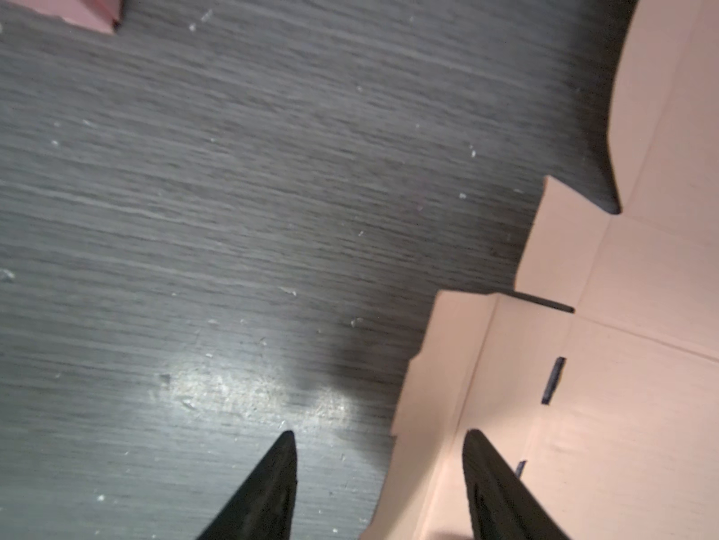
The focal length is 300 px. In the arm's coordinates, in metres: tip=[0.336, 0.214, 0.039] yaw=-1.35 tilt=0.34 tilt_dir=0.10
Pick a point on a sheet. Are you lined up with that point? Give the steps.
Sheet: at (671, 374)
Spot straight below the gripper: (376, 399)
Error right in the picture ≈ 0.127 m
Error up in the picture ≈ 0.005 m
Picture right, in the arm's axes = (cos(yaw), sin(yaw)) = (cos(-1.35), sin(-1.35)) = (0.219, -0.976)
Picture up, in the arm's axes = (-sin(yaw), cos(yaw)) = (0.976, 0.219)
Move = error right * picture right + error up * picture up = 0.127 * (0.219, -0.976) + 0.005 * (0.976, 0.219) = (0.033, -0.123) m
Target = tip + move = (0.336, 0.214) + (0.033, -0.123) = (0.369, 0.091) m
Length of the move = sqrt(0.033^2 + (-0.123)^2) = 0.127 m
Lined up (within 0.02 m)? 0.127 >= 0.02, so no
